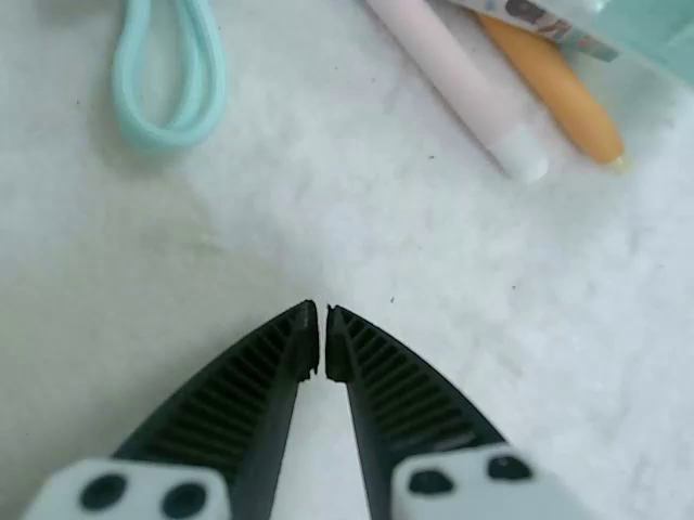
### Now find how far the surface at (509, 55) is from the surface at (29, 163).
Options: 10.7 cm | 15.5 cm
15.5 cm

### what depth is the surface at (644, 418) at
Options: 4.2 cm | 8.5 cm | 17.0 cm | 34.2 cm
17.0 cm

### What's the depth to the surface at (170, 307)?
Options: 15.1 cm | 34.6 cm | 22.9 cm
15.1 cm

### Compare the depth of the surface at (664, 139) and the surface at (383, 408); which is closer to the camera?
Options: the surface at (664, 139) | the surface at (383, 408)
the surface at (383, 408)

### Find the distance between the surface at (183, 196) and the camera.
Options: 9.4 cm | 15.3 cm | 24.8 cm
15.3 cm

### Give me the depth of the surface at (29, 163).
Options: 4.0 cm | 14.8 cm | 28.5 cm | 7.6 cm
14.8 cm

